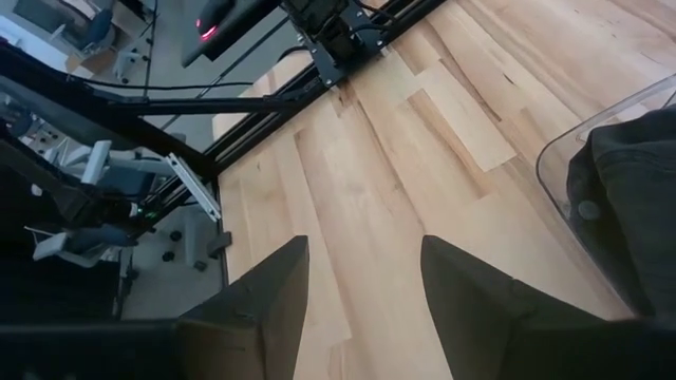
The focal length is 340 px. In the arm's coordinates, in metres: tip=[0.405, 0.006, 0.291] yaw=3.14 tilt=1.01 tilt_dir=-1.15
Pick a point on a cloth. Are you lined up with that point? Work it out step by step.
Cloth: pixel (623, 167)
Going straight down, the gripper lands at: (520, 342)
Gap right in the image: about 0.108 m
Gap up in the image: about 0.096 m
Image right, in the arm's axes = (cos(yaw), sin(yaw)) = (cos(3.14), sin(3.14)) = (-1.000, 0.002)
Image up, in the arm's axes = (-sin(yaw), cos(yaw)) = (-0.002, -1.000)
Move = gap right * image right + gap up * image up = 0.108 * (-1.000, 0.002) + 0.096 * (-0.002, -1.000) = (-0.108, -0.096) m
New position = tip + move = (0.405, 0.006) + (-0.108, -0.096) = (0.297, -0.090) m
Length of the move = sqrt((-0.108)^2 + (-0.096)^2) = 0.144 m
Lined up (within 0.02 m)? 0.144 >= 0.02, so no
